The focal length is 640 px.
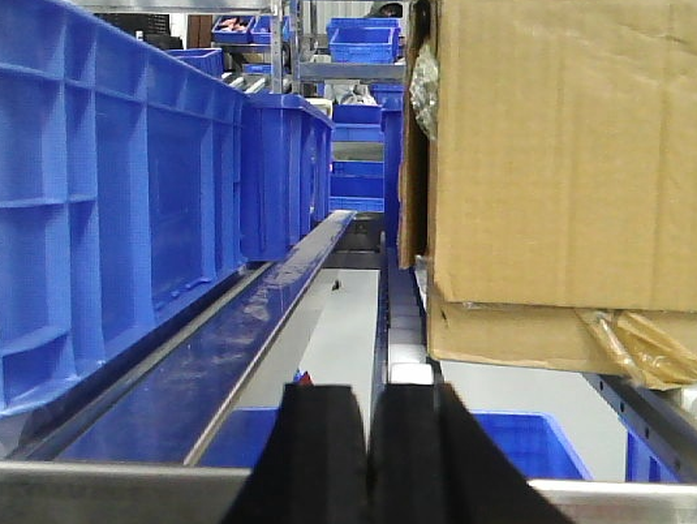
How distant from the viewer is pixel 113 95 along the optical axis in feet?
1.051

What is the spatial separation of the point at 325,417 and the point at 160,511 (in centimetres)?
12.7

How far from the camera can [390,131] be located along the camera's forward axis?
0.665 m

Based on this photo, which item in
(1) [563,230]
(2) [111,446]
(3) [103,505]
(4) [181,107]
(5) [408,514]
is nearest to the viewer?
(5) [408,514]

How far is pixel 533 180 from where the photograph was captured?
319 millimetres

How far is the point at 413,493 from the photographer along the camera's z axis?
84mm

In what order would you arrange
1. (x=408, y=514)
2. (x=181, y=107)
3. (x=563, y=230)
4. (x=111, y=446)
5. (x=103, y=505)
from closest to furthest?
(x=408, y=514)
(x=103, y=505)
(x=111, y=446)
(x=563, y=230)
(x=181, y=107)

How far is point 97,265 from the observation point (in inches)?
12.19

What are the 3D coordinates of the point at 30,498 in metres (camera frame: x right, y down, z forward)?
(-0.098, 0.073, 0.205)

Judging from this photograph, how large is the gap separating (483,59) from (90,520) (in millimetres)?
257

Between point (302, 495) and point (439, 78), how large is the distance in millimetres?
277

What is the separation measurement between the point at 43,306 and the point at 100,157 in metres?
0.082

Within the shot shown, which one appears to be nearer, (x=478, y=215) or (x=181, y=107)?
(x=478, y=215)

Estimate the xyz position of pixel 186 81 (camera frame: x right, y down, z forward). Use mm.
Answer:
(-108, -120, 433)

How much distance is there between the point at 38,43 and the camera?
0.255 meters

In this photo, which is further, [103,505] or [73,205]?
[73,205]

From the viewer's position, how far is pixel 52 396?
0.268 m

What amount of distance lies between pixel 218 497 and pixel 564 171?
0.725 ft

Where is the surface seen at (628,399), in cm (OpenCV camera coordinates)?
(15.4, 7.6, 35.4)

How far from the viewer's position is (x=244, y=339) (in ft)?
1.153

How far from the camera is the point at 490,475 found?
85 mm

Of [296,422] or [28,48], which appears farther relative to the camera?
[28,48]

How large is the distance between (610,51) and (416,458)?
10.88 inches
